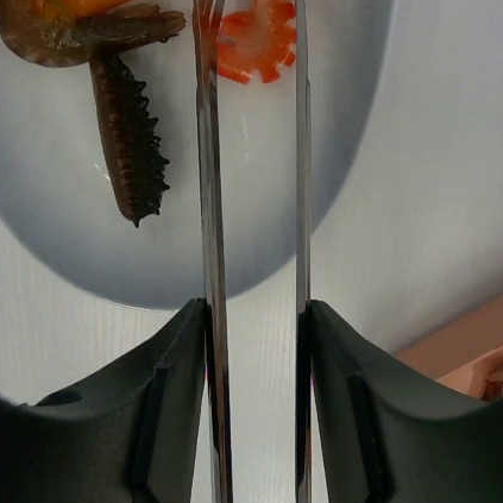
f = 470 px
How big is the gap between the gripper tips and the white dish near (x=32, y=209)?
A. 0.132 m
B. 0.037 m
C. 0.070 m
A

